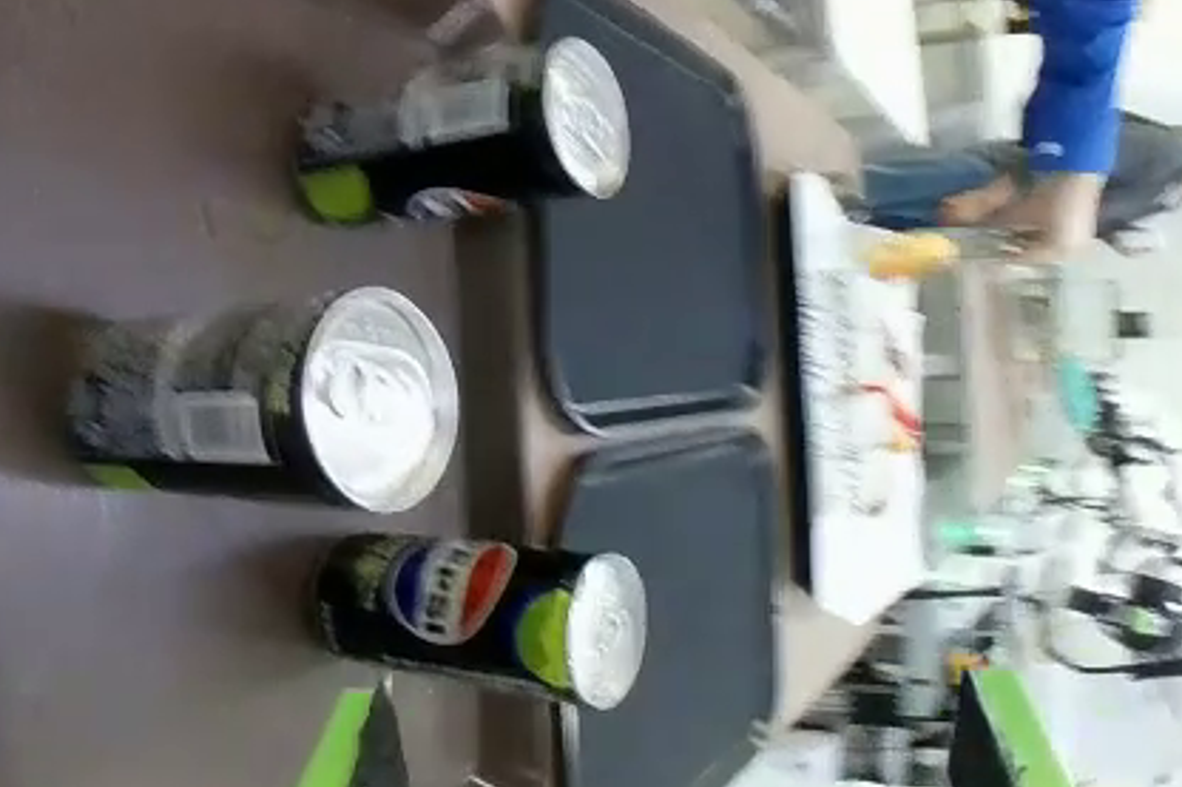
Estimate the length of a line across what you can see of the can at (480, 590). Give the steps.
Actual size ≈ 4.7 cm
Edges: (471, 678), (486, 539)
Apparent size = √((486 - 471)² + (678 - 539)²) = 140 px
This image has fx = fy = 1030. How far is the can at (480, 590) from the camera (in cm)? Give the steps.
Depth = focal length × actual size / apparent size = 1030 × 4.7 / 140 = 34.6 cm
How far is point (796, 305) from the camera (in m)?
0.858
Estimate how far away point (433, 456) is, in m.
0.258
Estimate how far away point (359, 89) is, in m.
0.412
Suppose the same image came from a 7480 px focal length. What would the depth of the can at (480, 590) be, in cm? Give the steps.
Depth = focal length × actual size / apparent size = 7480 × 4.7 / 140 = 251.1 cm
